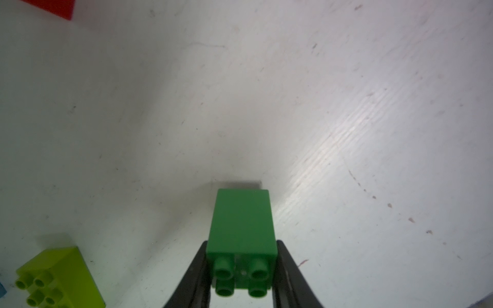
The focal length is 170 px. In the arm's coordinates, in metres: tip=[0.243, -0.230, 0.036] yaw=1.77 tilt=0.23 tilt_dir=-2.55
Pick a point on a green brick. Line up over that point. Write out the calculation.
Green brick: at (242, 247)
Going straight down, the gripper lands at: (244, 249)
Error right in the image: about 0.001 m
Error up in the image: about 0.015 m
Image right, in the arm's axes = (cos(yaw), sin(yaw)) = (cos(1.77), sin(1.77)) = (-0.198, 0.980)
Image up, in the arm's axes = (-sin(yaw), cos(yaw)) = (-0.980, -0.198)
Move = error right * image right + error up * image up = 0.001 * (-0.198, 0.980) + 0.015 * (-0.980, -0.198) = (-0.015, -0.002) m
New position = tip + move = (0.243, -0.230) + (-0.015, -0.002) = (0.228, -0.232) m
Length of the move = sqrt((-0.015)^2 + (-0.002)^2) = 0.015 m
Lined up before moving (within 0.02 m)? 0.015 < 0.02, so yes
